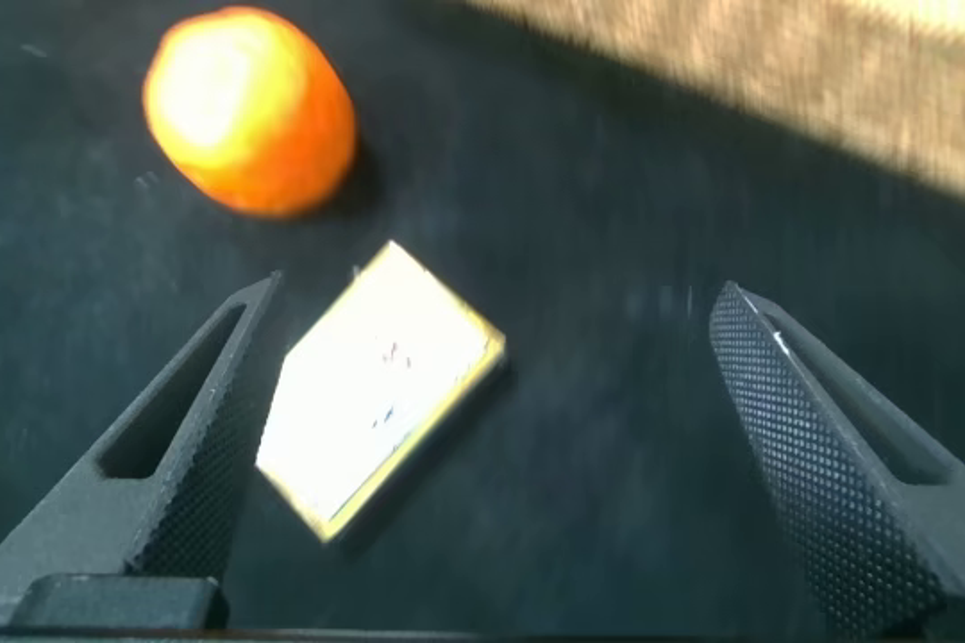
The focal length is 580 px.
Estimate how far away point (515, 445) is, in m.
0.223
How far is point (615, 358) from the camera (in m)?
0.224
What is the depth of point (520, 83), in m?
0.254
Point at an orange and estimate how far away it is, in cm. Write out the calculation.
Pixel: (249, 108)
Endpoints: (186, 175), (315, 46)
Apparent size = sqrt((315 - 186)**2 + (175 - 46)**2) = 182 px
Actual size ~ 6.6 cm
Depth = focal length * actual size / apparent size = 580 * 6.6 / 182 = 21.0 cm
